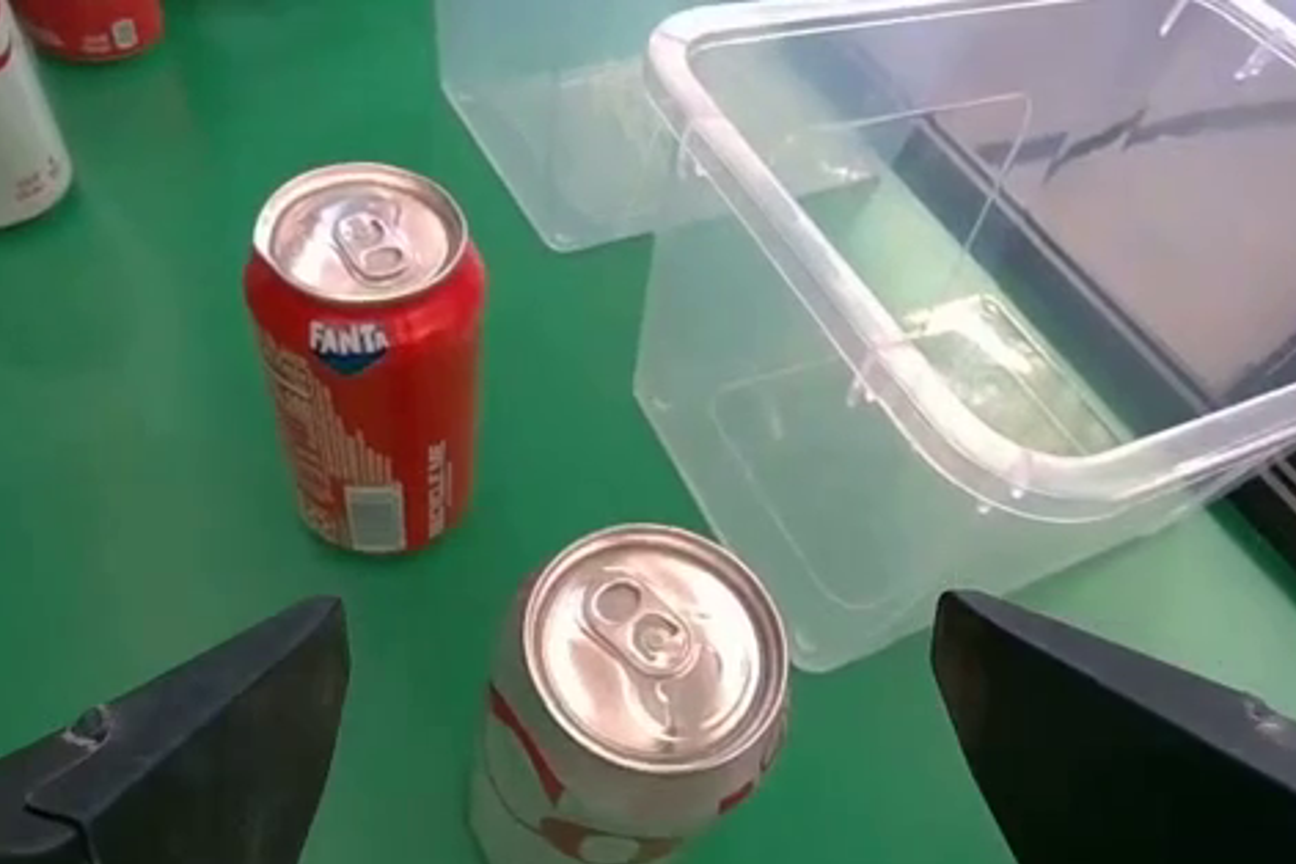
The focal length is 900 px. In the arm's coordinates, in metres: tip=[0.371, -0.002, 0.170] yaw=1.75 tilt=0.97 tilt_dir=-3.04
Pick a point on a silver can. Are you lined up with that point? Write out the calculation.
Silver can: at (625, 708)
Spot straight below the gripper: (586, 836)
Gap right in the picture ≈ 0.005 m
Gap up in the picture ≈ 0.018 m
Picture right, in the arm's axes = (cos(yaw), sin(yaw)) = (cos(1.75), sin(1.75)) = (-0.178, 0.984)
Picture up, in the arm's axes = (-sin(yaw), cos(yaw)) = (-0.984, -0.178)
Move = gap right * picture right + gap up * picture up = 0.005 * (-0.178, 0.984) + 0.018 * (-0.984, -0.178) = (-0.019, 0.002) m
New position = tip + move = (0.371, -0.002) + (-0.019, 0.002) = (0.352, 0.000) m
Distance to move = sqrt((-0.019)^2 + 0.002^2) = 0.019 m
Lined up (within 0.02 m)? 0.019 < 0.02, so yes
